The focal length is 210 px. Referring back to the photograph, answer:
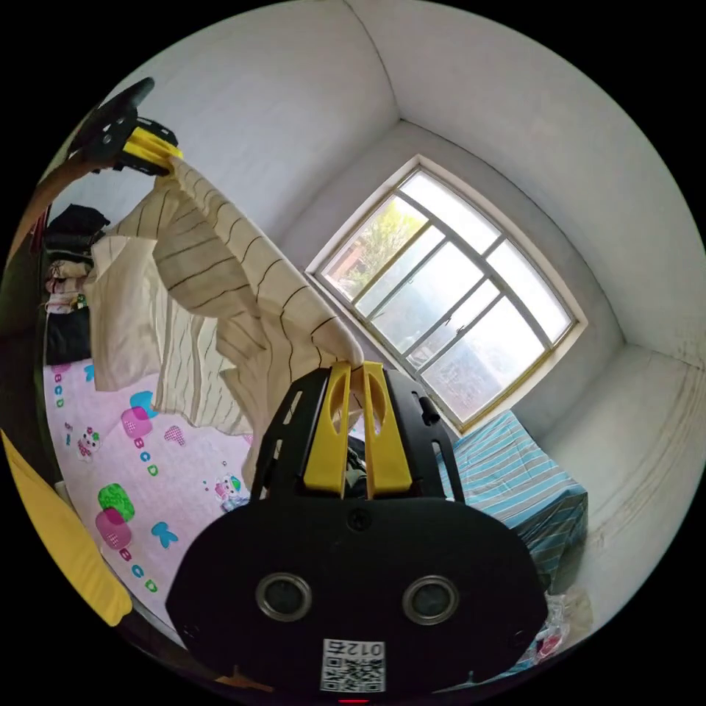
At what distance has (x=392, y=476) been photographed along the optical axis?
6.1 cm

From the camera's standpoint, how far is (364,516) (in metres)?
0.046

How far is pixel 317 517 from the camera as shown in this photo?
4.4 centimetres

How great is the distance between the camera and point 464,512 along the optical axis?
0.043 metres

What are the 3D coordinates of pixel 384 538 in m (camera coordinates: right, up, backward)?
(0.007, -0.044, -0.040)

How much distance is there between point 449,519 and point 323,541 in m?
0.034

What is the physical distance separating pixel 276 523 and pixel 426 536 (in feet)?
0.127

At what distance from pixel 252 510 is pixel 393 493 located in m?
0.043

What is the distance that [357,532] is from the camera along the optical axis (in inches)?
1.61

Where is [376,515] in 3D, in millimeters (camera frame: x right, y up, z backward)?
(6, -40, -45)

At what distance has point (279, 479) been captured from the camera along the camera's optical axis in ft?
0.189

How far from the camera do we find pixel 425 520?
43mm

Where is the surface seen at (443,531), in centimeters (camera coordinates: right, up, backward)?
(2.3, -4.5, -4.0)

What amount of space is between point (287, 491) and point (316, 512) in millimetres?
15

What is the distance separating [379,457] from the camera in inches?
2.63

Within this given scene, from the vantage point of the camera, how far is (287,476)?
0.059m
